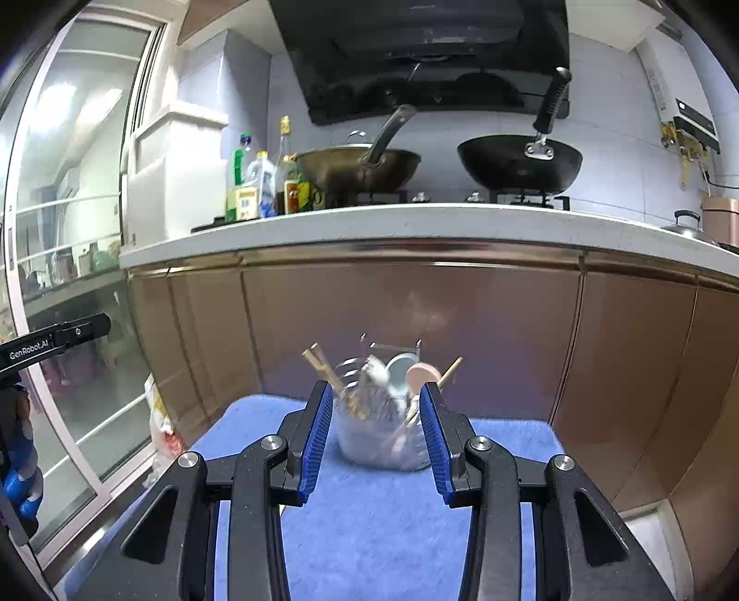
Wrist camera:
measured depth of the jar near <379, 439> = 13.8 inches
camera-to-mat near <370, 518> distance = 11.1 inches
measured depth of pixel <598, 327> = 13.5 inches
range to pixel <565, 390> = 15.3 inches
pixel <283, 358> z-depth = 20.3 inches
